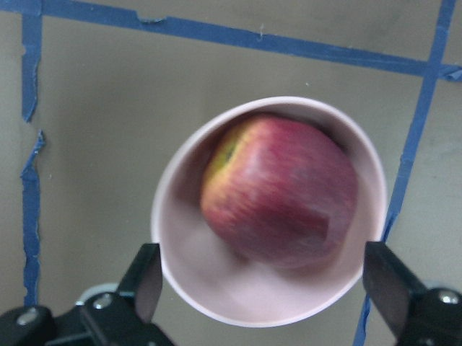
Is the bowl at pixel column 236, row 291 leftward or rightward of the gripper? Left
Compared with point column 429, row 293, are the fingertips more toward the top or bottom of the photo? Top
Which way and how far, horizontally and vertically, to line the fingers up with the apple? Right: 0.8 cm / up: 3.1 cm
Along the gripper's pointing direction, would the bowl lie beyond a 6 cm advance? No
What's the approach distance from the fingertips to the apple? 0.5 cm
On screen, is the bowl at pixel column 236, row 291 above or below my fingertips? Below
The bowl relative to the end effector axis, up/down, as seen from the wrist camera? Down: 3.8 cm
